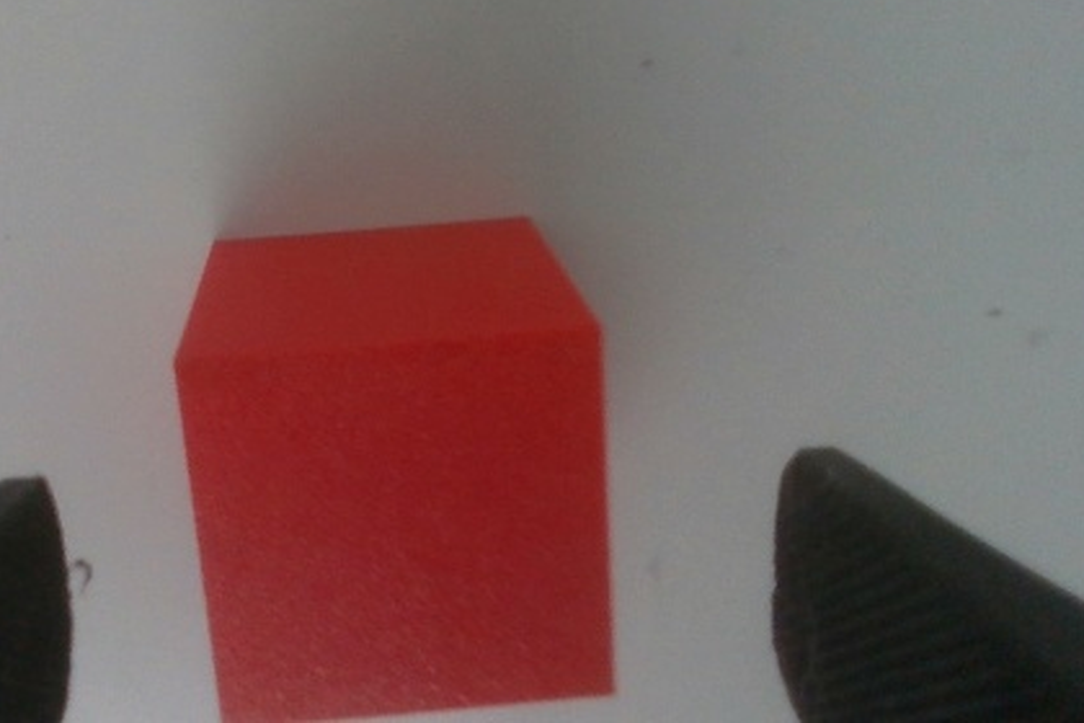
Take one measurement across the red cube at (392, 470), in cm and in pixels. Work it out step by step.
Real span ≈ 4.5 cm
Edge pixels: (192, 485), (601, 455)
Span in the image = √((601 - 192)² + (485 - 455)²) = 410 px
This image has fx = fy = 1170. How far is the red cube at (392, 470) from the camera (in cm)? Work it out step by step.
Depth = focal length × real span / span in the image = 1170 × 4.5 / 410 = 12.8 cm
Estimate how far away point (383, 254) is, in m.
0.164
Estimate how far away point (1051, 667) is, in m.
0.076
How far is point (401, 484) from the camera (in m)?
0.129
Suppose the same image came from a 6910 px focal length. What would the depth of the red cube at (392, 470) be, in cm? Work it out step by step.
Depth = focal length × real span / span in the image = 6910 × 4.5 / 410 = 75.8 cm
